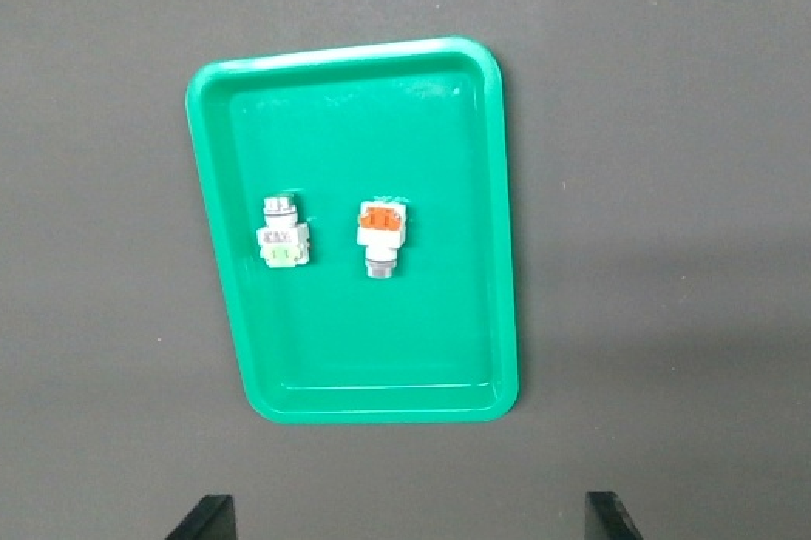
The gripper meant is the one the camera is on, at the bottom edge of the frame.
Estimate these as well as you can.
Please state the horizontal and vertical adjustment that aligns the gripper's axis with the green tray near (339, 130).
9 cm left / 18 cm up
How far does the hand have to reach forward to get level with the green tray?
approximately 37 cm
